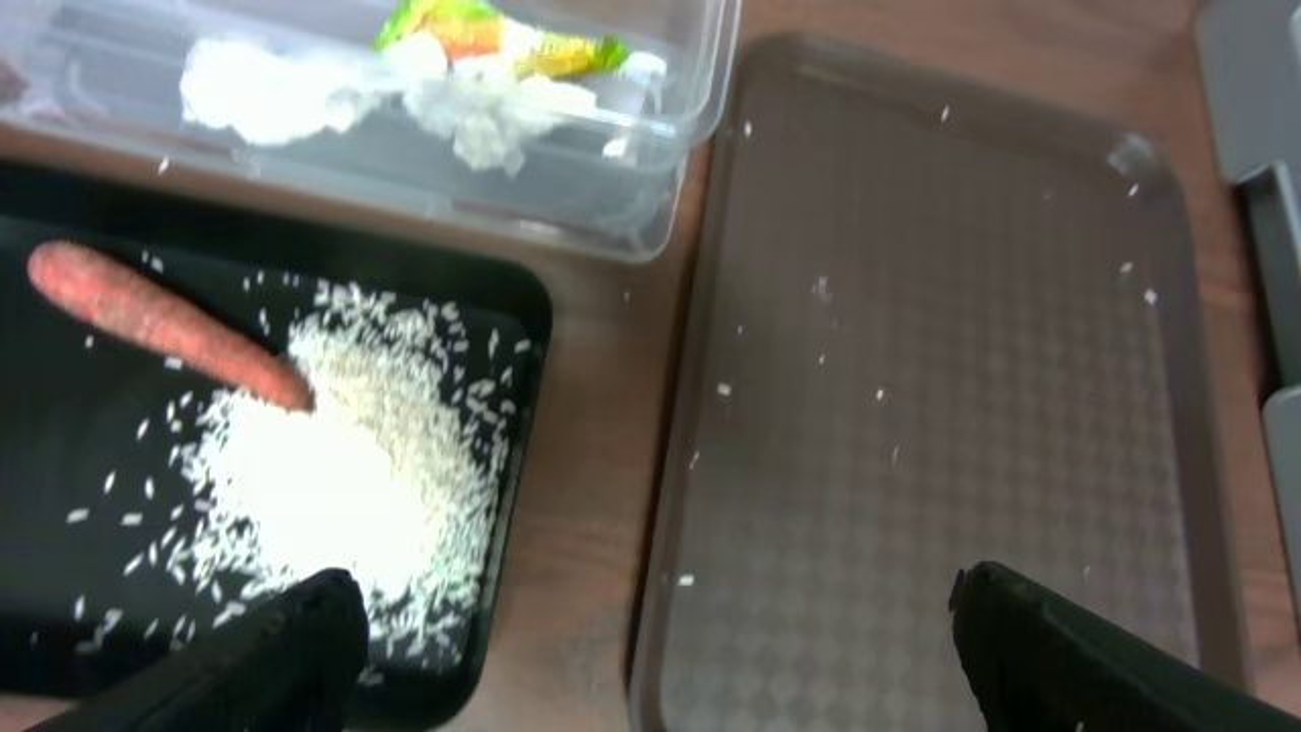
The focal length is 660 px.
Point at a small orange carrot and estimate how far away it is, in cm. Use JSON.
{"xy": [175, 324], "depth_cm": 27.0}
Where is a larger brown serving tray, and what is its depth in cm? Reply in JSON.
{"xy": [956, 367], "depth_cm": 35.7}
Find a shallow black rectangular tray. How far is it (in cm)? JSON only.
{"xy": [84, 415], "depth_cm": 27.3}
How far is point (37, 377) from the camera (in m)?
0.274
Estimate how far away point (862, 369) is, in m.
0.346
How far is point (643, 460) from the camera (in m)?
0.313
